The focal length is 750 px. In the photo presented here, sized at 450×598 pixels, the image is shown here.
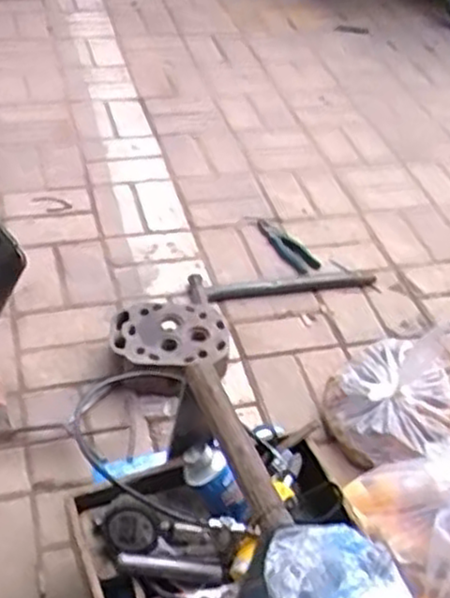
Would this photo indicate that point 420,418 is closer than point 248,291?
Yes

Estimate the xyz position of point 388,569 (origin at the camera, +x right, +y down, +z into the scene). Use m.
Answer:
(0.139, 0.231, 0.631)

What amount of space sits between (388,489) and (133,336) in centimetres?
48.5

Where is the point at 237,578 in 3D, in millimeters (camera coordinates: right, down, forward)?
(15, 343, 906)

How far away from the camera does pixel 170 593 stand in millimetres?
885

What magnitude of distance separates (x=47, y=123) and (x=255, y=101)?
594 millimetres

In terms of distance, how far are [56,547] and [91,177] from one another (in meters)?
0.917

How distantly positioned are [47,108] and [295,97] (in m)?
0.672

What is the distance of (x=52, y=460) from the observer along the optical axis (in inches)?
45.44

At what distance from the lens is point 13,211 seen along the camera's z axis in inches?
63.77

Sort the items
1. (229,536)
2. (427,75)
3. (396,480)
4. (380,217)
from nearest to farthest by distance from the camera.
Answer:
(229,536), (396,480), (380,217), (427,75)

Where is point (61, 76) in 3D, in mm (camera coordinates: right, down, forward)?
(-446, -608, 2062)

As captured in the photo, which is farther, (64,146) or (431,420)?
(64,146)

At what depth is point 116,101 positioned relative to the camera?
6.519 feet

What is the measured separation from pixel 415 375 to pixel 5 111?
4.076ft

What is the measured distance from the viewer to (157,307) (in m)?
1.360

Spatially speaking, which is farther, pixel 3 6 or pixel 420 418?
pixel 3 6

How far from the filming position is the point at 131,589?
0.893m

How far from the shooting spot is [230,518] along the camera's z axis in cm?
91.5

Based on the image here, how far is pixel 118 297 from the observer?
4.729ft

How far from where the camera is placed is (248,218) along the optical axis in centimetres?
165.8

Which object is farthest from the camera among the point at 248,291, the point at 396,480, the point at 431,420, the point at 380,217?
the point at 380,217

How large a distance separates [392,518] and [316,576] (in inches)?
18.64
